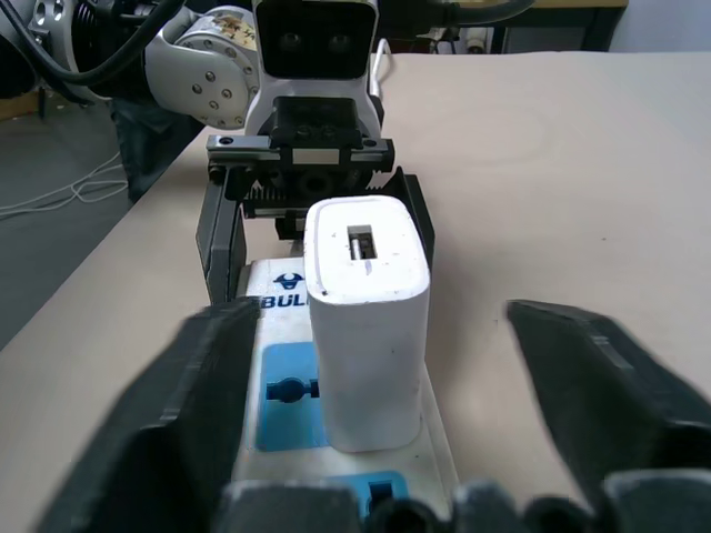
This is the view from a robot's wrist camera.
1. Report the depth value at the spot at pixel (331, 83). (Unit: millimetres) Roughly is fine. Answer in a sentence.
From the lens, the spot at pixel (331, 83) is about 175 mm away.
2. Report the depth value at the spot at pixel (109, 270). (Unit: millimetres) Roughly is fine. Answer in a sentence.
From the lens, the spot at pixel (109, 270) is about 232 mm away.
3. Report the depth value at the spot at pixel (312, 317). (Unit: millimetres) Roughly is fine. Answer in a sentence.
From the lens, the spot at pixel (312, 317) is about 96 mm away.
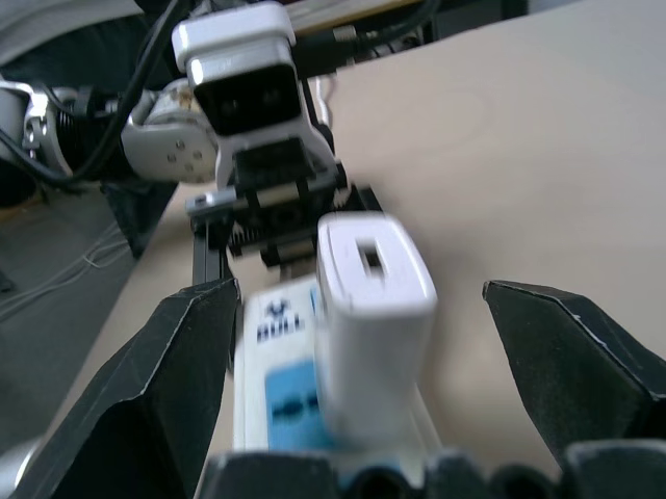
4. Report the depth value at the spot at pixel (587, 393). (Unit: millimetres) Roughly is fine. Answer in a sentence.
From the lens, the spot at pixel (587, 393) is about 68 mm away.
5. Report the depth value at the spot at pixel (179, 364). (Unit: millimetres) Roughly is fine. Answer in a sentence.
From the lens, the spot at pixel (179, 364) is about 67 mm away.
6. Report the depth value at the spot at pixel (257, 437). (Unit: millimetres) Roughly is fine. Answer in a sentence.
From the lens, the spot at pixel (257, 437) is about 130 mm away.
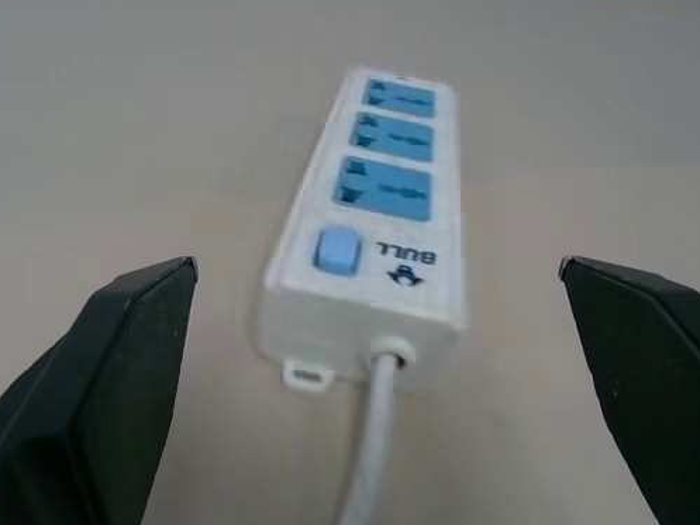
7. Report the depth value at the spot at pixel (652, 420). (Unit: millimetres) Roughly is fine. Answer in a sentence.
From the lens, the spot at pixel (652, 420) is about 77 mm away.
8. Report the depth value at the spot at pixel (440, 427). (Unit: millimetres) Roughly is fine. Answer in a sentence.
From the lens, the spot at pixel (440, 427) is about 167 mm away.
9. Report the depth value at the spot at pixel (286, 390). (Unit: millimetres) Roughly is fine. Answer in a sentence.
From the lens, the spot at pixel (286, 390) is about 169 mm away.
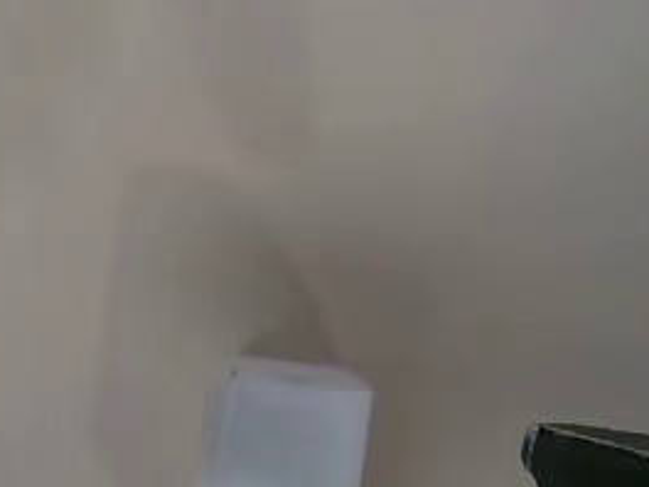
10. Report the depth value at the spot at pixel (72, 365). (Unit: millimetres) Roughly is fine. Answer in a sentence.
From the lens, the spot at pixel (72, 365) is about 160 mm away.
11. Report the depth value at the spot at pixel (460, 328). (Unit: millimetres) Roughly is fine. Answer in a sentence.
From the lens, the spot at pixel (460, 328) is about 163 mm away.
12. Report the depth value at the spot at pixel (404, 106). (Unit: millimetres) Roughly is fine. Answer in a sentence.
From the lens, the spot at pixel (404, 106) is about 164 mm away.
